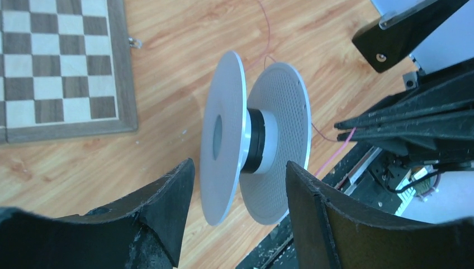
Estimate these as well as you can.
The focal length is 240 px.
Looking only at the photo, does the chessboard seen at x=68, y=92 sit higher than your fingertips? Yes.
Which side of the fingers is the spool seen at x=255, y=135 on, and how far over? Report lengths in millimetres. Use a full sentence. With respect to the gripper tips, the lateral displacement of the spool seen at x=255, y=135 is 17 millimetres right.
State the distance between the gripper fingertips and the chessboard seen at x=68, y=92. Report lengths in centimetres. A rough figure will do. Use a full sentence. From the fingertips, the distance to the chessboard seen at x=68, y=92 comes to 29 centimetres.
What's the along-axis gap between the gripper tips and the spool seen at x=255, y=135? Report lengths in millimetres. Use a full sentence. The spool seen at x=255, y=135 lies ahead of the gripper tips, along the gripper axis, by 84 millimetres.
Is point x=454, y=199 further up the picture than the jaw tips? No.
